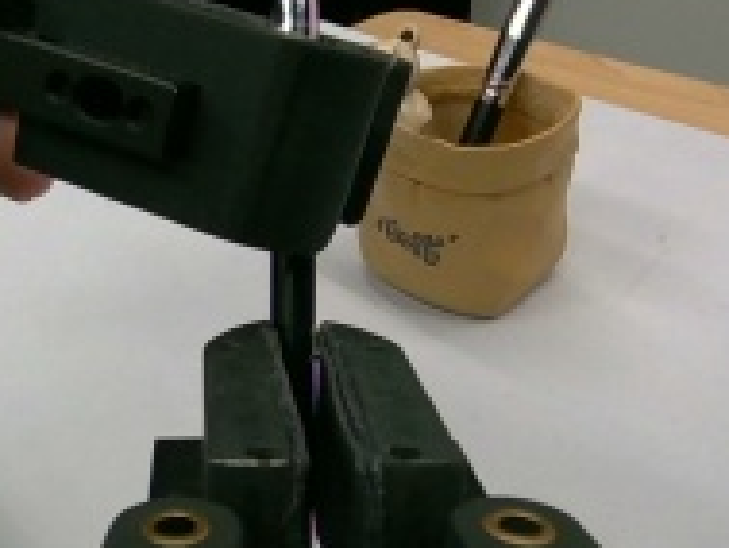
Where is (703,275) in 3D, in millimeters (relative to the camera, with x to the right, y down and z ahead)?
(135, 2, 368)

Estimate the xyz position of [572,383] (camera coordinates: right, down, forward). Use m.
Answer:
(0.074, 0.040, 0.318)

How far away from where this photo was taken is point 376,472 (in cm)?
7.4

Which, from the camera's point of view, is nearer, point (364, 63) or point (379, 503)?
point (379, 503)

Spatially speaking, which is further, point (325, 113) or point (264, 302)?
point (264, 302)

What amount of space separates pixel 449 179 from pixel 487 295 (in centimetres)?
5.2

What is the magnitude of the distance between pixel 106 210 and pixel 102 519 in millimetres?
215

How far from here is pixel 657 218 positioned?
0.404 metres

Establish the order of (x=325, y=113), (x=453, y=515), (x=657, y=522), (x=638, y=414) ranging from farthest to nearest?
(x=638, y=414) > (x=657, y=522) > (x=325, y=113) > (x=453, y=515)

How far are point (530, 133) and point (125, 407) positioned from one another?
19.5 cm

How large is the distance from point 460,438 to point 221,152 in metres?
0.218

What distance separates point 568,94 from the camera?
335mm

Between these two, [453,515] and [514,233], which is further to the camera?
[514,233]

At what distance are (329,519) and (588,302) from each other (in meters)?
0.285

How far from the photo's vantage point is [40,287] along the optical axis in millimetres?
383

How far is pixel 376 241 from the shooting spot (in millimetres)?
358

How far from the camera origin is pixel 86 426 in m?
0.305

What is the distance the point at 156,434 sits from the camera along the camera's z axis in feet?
0.992

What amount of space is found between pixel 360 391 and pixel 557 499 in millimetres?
204

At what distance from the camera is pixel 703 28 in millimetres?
1478

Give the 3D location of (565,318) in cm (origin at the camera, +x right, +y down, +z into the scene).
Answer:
(7.8, 1.8, 34.9)

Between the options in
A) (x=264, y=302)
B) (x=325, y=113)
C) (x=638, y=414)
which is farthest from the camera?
(x=264, y=302)

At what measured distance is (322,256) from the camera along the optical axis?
0.393 m
